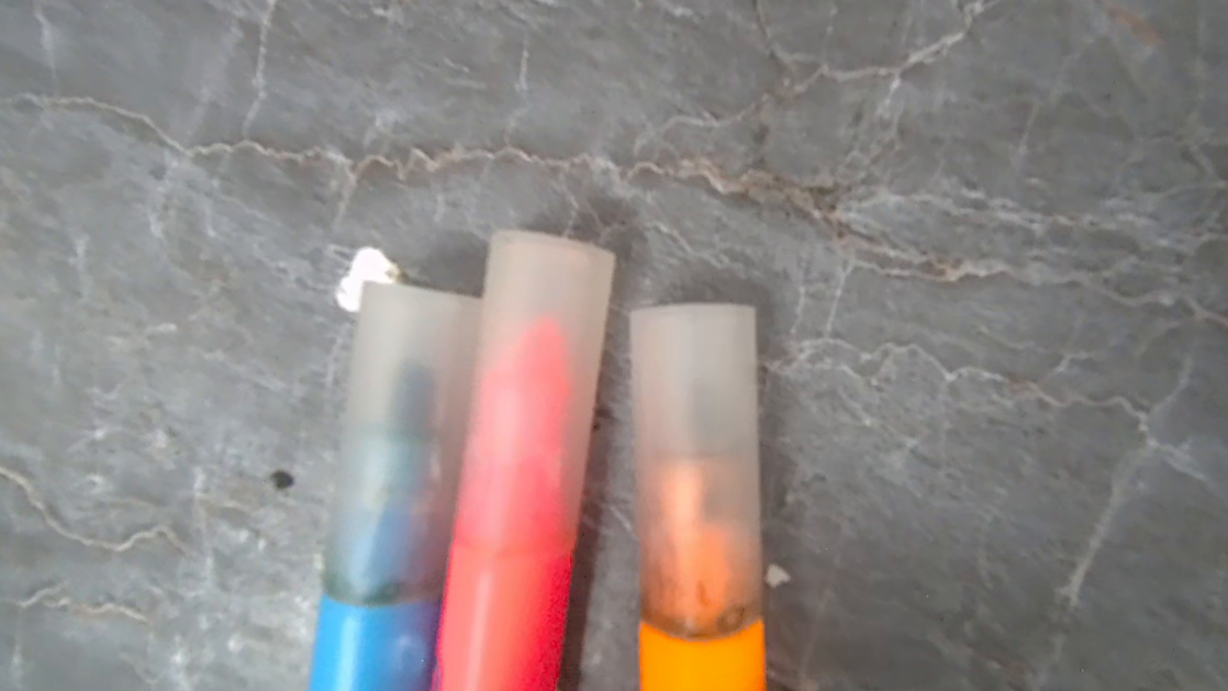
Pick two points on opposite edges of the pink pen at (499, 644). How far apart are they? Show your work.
Physical size: about 1.4 cm
Edge pixels: (439, 636), (560, 652)
Size in pixels = sqrt((560 - 439)^2 + (652 - 636)^2) = 122 px
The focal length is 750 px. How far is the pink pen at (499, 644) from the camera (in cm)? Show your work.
Depth = focal length * physical size / size in pixels = 750 * 1.4 / 122 = 8.6 cm
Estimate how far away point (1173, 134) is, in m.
0.093
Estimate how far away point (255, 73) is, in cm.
10.3
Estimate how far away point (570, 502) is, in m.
0.090
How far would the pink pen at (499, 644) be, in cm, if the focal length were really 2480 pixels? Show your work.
Depth = focal length * physical size / size in pixels = 2480 * 1.4 / 122 = 28.5 cm
